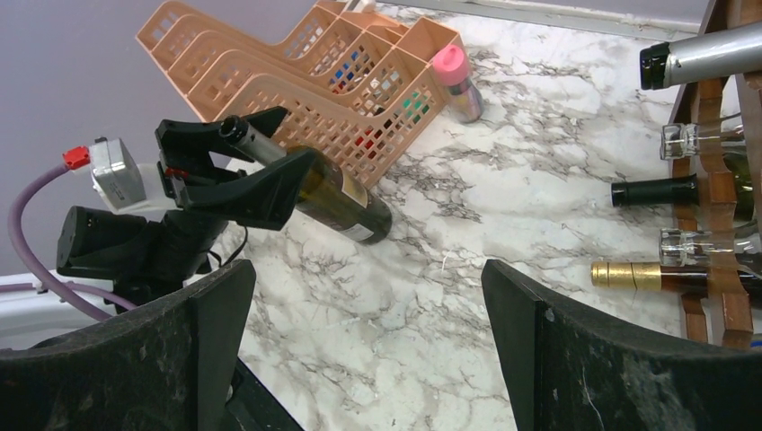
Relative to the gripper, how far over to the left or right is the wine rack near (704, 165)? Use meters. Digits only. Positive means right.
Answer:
0.275
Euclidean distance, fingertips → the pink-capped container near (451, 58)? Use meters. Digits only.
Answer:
0.421
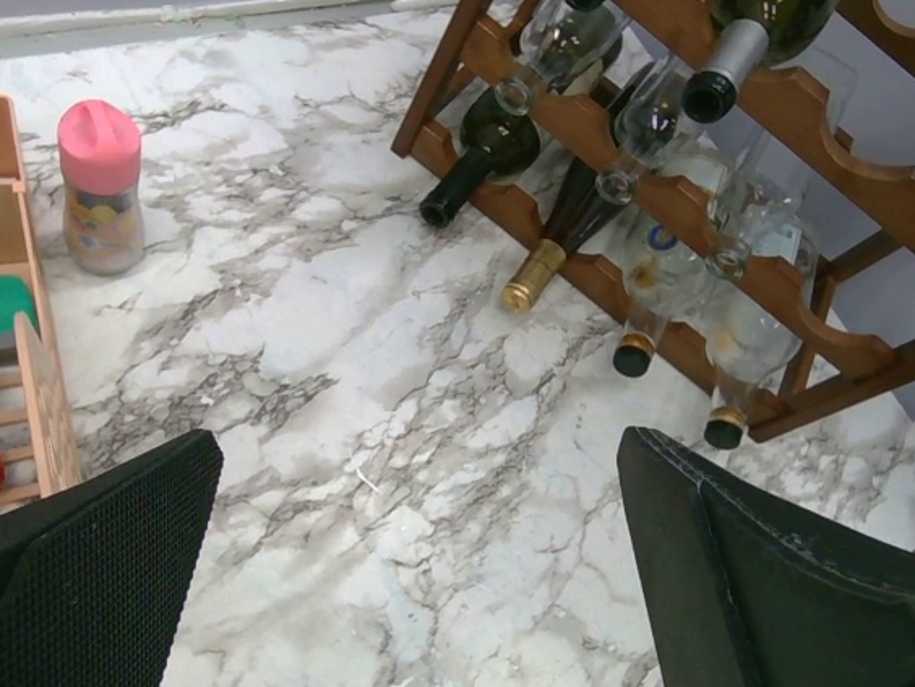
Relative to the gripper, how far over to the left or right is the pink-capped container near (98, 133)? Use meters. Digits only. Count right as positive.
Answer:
-0.181
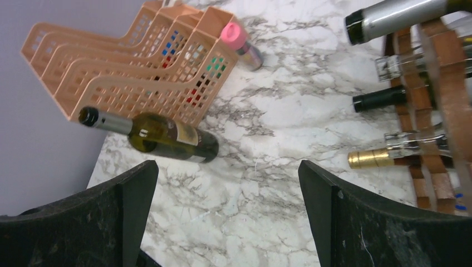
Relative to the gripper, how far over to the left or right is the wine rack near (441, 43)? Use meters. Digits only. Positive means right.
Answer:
0.154
